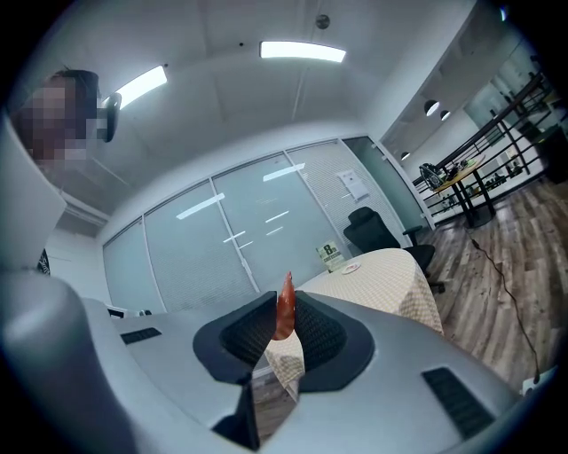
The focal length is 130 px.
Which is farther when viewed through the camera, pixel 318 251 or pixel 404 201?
pixel 404 201

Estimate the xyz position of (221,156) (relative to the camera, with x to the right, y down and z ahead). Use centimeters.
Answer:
(-89.9, -96.3, 165.1)

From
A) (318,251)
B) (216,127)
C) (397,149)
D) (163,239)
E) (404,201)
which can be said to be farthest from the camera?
(397,149)

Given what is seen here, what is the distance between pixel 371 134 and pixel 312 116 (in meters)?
1.324

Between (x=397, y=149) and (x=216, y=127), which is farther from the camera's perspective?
(x=397, y=149)

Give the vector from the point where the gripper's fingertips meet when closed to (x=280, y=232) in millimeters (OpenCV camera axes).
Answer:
(-46, 29, 1345)

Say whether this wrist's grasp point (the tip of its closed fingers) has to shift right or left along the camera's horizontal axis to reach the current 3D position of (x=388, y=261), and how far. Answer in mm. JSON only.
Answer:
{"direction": "right", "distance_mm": 582}

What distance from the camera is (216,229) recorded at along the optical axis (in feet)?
4.506

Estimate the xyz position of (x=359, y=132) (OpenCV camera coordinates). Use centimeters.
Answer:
(152.5, -191.2, 223.1)

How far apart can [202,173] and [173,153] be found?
72.2cm

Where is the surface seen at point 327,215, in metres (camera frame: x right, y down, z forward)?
(0.495, -0.112, 1.566)

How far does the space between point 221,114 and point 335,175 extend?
6.960ft

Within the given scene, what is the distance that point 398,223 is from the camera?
66.39 inches

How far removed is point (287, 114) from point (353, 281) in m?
2.743

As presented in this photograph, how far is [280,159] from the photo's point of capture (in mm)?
1758

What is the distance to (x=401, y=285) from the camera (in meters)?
0.378

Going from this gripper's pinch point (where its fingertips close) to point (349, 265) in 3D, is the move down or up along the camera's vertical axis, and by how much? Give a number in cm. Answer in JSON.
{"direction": "down", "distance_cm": 26.2}

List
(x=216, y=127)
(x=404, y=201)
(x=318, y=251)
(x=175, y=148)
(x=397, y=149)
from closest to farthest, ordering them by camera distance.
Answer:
(x=318, y=251) → (x=175, y=148) → (x=216, y=127) → (x=404, y=201) → (x=397, y=149)

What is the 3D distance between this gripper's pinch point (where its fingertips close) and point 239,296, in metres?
1.361

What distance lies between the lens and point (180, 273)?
3.867 feet

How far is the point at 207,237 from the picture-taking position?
4.378ft

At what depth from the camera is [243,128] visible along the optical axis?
1.829m

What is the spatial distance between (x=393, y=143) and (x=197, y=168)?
4.274m

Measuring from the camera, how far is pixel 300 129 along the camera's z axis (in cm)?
199.1

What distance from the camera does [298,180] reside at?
5.524 ft

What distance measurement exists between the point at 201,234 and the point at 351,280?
4.841 ft

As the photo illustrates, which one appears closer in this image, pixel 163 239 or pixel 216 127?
pixel 163 239
